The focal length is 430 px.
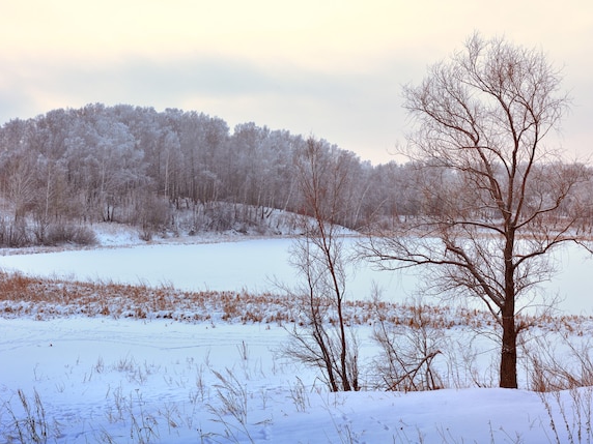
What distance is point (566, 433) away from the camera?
4.03 metres

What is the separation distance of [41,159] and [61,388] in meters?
55.9

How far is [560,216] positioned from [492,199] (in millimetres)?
1345

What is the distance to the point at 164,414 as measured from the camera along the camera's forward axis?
18.3 feet

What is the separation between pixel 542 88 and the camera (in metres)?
8.52

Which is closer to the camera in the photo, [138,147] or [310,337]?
[310,337]

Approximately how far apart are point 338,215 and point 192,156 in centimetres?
6294

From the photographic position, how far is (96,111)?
74.4 metres

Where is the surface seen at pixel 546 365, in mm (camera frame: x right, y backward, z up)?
(5692, -9588, -3276)

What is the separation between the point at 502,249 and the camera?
30.0ft

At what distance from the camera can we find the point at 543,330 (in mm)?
12505

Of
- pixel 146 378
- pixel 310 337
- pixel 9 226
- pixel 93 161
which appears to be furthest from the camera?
pixel 93 161

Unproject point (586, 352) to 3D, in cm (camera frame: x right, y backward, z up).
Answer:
(703, -1021, -317)

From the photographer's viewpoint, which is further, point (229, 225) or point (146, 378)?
point (229, 225)

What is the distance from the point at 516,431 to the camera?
162 inches

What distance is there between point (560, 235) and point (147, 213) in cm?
4758

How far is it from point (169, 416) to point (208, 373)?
3988 mm

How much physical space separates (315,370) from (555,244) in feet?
19.7

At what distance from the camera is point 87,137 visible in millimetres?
58324

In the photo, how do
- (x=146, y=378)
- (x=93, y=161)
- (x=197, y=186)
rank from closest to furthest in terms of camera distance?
(x=146, y=378) → (x=93, y=161) → (x=197, y=186)

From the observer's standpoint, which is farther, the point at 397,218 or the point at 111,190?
the point at 111,190

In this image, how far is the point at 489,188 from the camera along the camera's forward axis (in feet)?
27.5

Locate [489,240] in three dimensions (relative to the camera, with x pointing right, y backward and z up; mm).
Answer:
(4612, -10088, -445)
